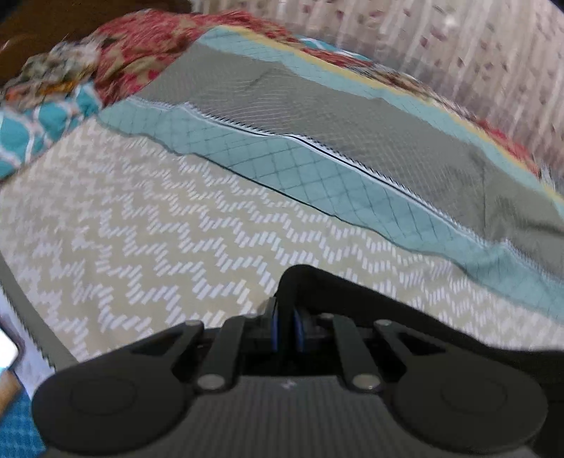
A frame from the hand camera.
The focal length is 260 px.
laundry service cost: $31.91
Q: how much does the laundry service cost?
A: the laundry service costs $31.91.
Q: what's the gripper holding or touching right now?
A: a black piece of fabric
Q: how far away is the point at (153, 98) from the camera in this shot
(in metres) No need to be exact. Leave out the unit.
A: 0.39
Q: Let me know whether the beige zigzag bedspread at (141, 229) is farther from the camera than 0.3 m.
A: nope
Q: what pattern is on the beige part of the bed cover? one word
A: zigzag
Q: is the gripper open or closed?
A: the gripper is open.
